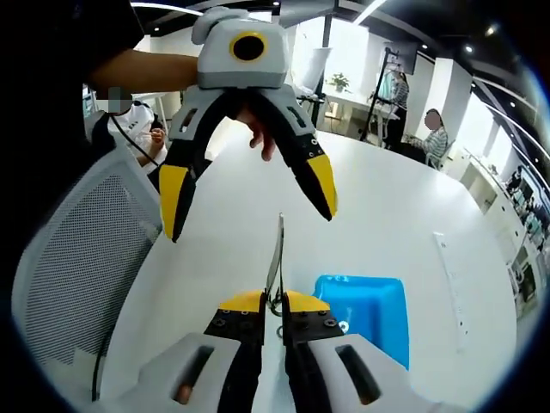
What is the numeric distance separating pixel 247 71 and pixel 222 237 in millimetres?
232

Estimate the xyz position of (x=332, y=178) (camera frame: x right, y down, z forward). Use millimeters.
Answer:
(43, -24, 133)

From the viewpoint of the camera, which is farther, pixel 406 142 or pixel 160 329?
pixel 406 142

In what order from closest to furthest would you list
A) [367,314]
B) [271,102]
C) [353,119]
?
[271,102] → [367,314] → [353,119]

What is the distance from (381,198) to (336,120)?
10.229 ft

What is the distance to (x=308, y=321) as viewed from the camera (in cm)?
7.4

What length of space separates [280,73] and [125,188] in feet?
0.909

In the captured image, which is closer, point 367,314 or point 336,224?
point 367,314

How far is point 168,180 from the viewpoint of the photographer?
108 mm

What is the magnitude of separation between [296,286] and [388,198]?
330 mm

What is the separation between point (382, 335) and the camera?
0.170 metres

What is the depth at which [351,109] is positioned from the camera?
230.3 centimetres

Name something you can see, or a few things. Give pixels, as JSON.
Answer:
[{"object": "tweezers", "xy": [277, 253]}]

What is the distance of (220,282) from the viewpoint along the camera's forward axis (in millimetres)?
223

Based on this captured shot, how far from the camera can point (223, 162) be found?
1.406 feet

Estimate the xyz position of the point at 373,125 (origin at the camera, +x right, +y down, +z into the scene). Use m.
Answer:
(1.270, -1.115, 1.947)

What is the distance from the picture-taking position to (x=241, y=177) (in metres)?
0.389

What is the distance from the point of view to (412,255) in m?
0.274
